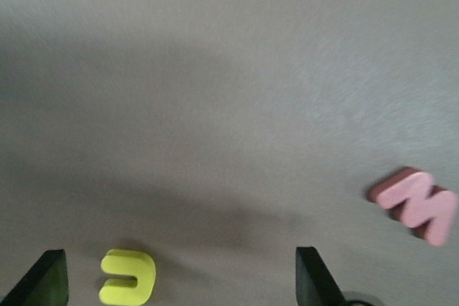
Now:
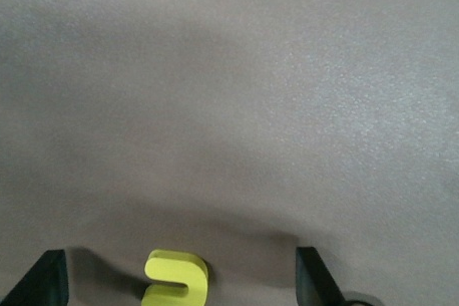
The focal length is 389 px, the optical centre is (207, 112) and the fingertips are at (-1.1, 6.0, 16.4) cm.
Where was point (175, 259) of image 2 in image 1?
[128, 256]
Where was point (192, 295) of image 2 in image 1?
[141, 286]
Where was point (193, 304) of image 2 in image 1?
[142, 293]
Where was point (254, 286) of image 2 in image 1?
[195, 275]
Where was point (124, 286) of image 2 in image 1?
[86, 279]
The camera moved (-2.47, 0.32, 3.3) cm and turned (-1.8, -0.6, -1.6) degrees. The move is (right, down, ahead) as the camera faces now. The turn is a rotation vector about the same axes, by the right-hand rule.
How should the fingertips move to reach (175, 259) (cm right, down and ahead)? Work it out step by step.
In image 1: (128, 256)
Lens distortion: small
Without the rotation = (128, 256) rotated by (1.8, 0.6, 1.6) degrees = (129, 240)
Shift in x = 129 - 175 = -46 px
Pixels from centre = 129 - 207 = -78 px
Depth = (focal length * move right - pixels from centre * move ahead) / shift = (389 * (-2.47) - (-78) * 3.3) / (-46) = (-960.83 - (-257.4)) / (-46) = -703.43 / (-46) = 15.3 cm
Right of the camera = (x - centre x) * depth / focal length = (175 - 207) * 15.3 / 389 = -1.3 cm
Down from the camera = (y - centre y) * depth / focal length = (259 - 112) * 15.3 / 389 = 5.8 cm
From the fingertips = (right, down, depth) - fingertips = (-1.3, 5.8, 15.3) - (-1.1, 6.0, 16.4) = (-0.2, -0.2, -1.1) cm
Would closing now pinch that exact spot? yes
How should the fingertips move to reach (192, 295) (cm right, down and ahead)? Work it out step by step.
In image 1: (141, 286)
Lens distortion: small
Without the rotation = (141, 286) rotated by (1.8, 0.6, 1.6) degrees = (141, 269)
Shift in x = 141 - 192 = -51 px
Pixels from centre = 141 - 207 = -66 px
Depth = (focal length * move right - pixels from centre * move ahead) / shift = (389 * (-2.47) - (-66) * 3.3) / (-51) = (-960.83 - (-217.8)) / (-51) = -743.03 / (-51) = 14.6 cm
Right of the camera = (x - centre x) * depth / focal length = (192 - 207) * 14.6 / 389 = -0.6 cm
Down from the camera = (y - centre y) * depth / focal length = (295 - 112) * 14.6 / 389 = 6.9 cm
From the fingertips = (right, down, depth) - fingertips = (-0.6, 6.9, 14.6) - (-1.1, 6.0, 16.4) = (0.5, 0.9, -1.8) cm
Would closing now pinch that exact spot? yes
